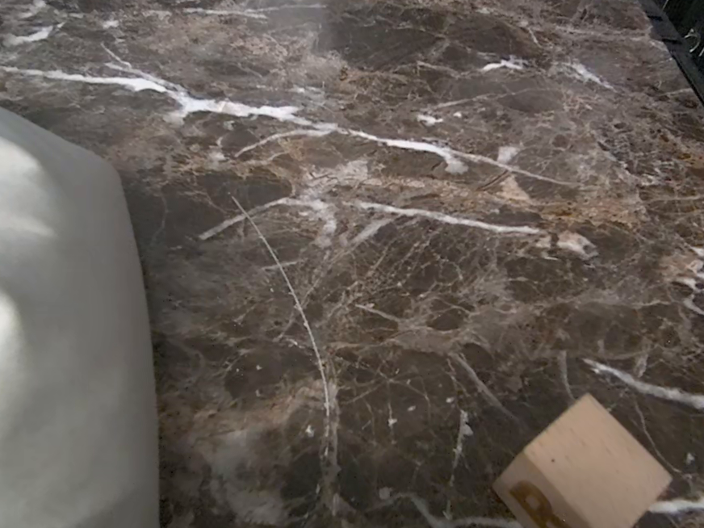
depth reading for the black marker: Not visible.
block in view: Y.
